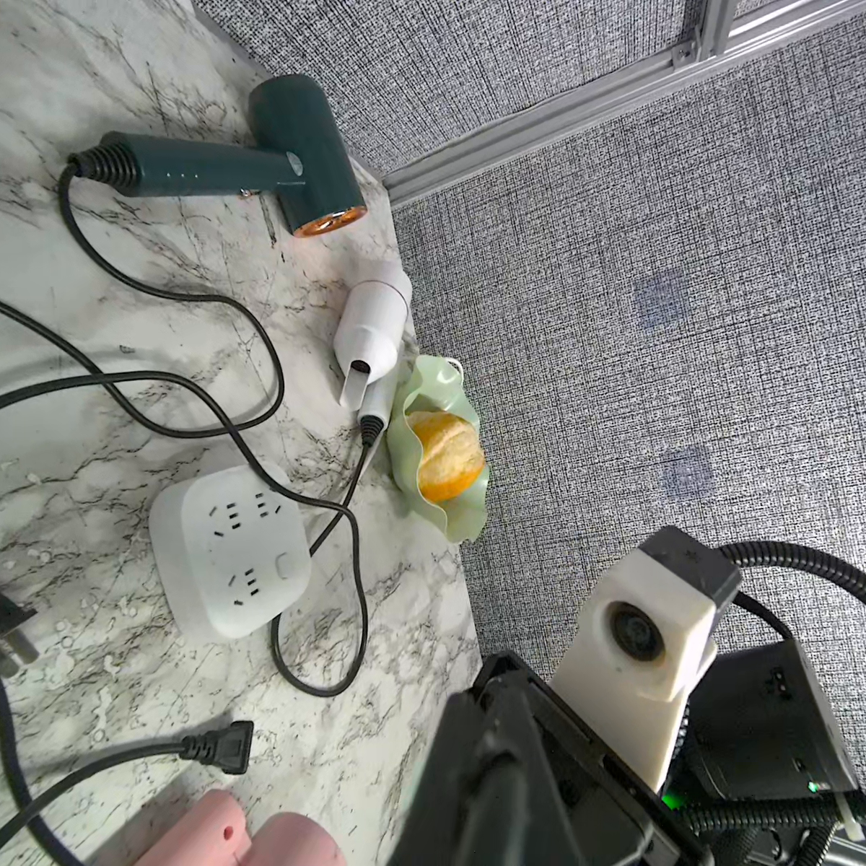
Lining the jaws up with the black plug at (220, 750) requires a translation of one hundred forty-seven millimetres to the left and one hundred eighty-nine millimetres down.
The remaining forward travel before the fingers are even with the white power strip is one hundred seventy-five millimetres.
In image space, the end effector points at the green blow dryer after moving up.
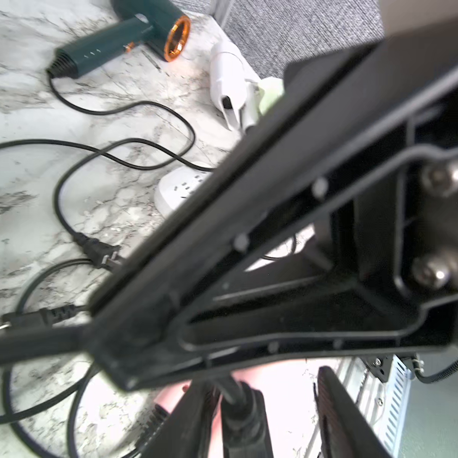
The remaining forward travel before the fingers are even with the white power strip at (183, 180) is two hundred fifty-four millimetres.
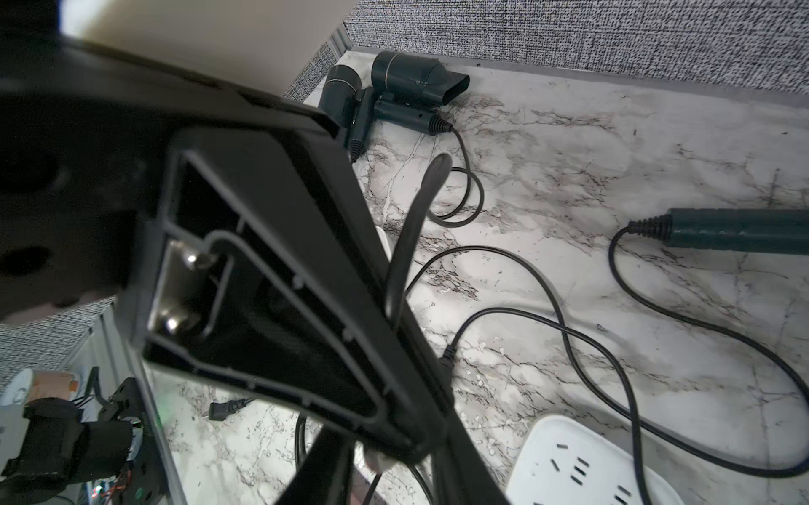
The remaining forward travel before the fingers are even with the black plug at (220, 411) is one hundred seventy-two millimetres.
